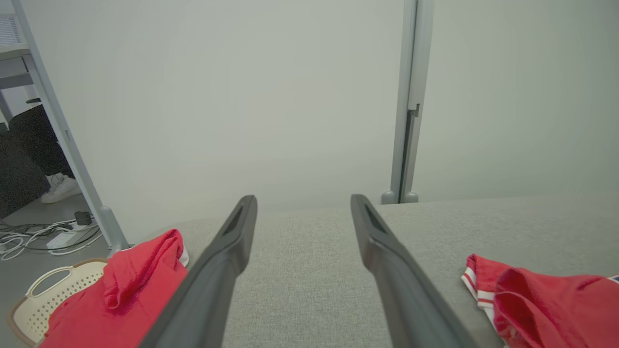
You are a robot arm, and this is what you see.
### What's the depth of pixel (126, 32) in this frame, in cm?
Close to 58.2 centimeters.

### Estimate how far from the lens pixel (62, 280) is. [cm]
Its depth is about 65.1 centimeters.

### Of the two, pixel (279, 19) and pixel (278, 248), which is closest to the camera?
Pixel (278, 248) is the nearer one.

### Of the two, pixel (302, 227) and pixel (420, 123), which one is farther back?
Farther: pixel (420, 123)

